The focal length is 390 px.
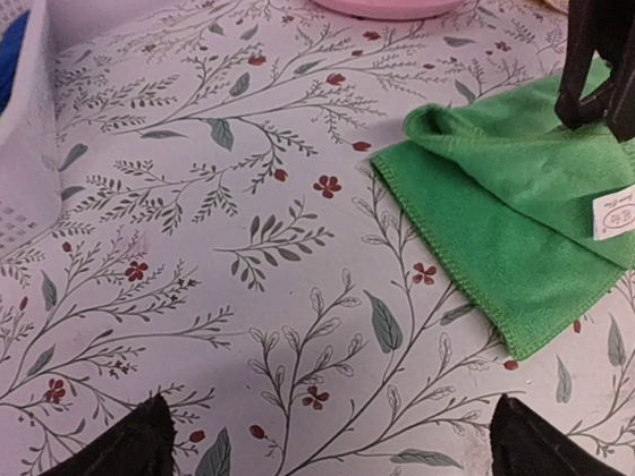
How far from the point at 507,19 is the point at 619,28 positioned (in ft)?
0.73

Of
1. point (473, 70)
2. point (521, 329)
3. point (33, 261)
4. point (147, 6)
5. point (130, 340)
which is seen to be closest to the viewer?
point (521, 329)

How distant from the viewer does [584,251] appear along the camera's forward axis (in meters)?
0.20

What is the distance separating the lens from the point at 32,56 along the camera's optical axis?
169 millimetres

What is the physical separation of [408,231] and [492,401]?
4.14 inches

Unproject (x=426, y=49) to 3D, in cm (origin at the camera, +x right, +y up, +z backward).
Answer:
(9.5, 16.6, -30.3)

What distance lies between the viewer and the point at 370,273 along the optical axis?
8.13 inches

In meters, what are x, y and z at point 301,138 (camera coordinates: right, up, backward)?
(-0.011, 0.067, -0.256)

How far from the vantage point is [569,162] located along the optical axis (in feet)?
0.55

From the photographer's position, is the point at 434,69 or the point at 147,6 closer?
the point at 434,69

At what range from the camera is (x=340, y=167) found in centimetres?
24.2

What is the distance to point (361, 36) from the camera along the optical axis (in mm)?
315

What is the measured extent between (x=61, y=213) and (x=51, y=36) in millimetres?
246

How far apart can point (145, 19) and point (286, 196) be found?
0.32m

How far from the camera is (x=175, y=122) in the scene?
0.898 feet

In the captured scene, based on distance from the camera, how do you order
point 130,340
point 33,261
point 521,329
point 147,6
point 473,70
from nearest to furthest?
point 521,329
point 130,340
point 33,261
point 473,70
point 147,6

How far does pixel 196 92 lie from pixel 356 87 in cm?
12.9

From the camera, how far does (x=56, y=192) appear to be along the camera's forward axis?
0.23 meters

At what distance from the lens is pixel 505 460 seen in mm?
82

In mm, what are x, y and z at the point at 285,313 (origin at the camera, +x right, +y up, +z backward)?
(-17, -39, -199)

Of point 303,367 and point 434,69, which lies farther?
point 434,69

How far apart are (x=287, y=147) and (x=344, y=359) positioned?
5.60 inches

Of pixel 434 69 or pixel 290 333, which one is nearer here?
pixel 290 333
